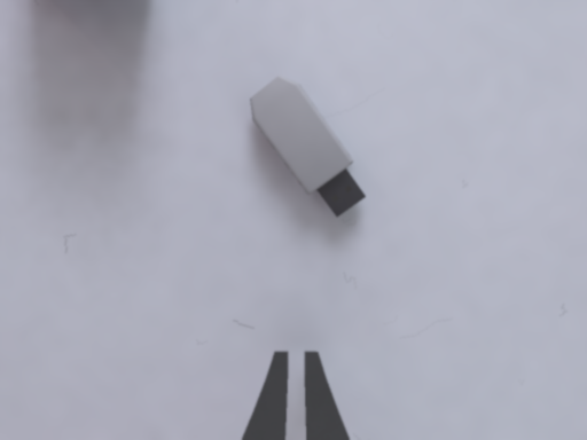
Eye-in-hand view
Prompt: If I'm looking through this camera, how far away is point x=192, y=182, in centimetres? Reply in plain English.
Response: The camera is 13.3cm from point x=192, y=182.

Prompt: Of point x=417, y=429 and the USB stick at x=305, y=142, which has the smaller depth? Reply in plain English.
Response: Going with the USB stick at x=305, y=142.

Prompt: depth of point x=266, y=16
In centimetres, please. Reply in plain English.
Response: Roughly 12.2cm from the viewpoint.

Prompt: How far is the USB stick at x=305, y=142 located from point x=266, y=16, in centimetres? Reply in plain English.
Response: About 4.3cm apart.

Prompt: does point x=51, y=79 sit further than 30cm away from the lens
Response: Nope.

